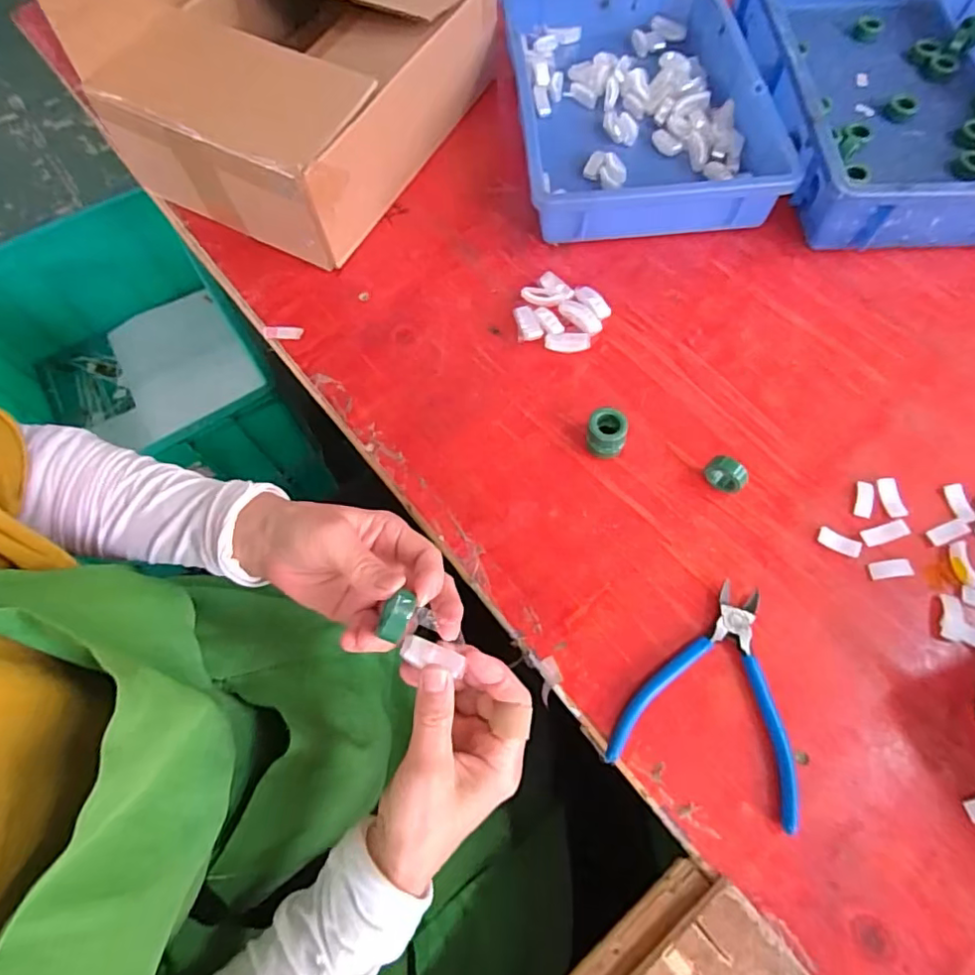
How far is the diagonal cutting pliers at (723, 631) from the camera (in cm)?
38.8
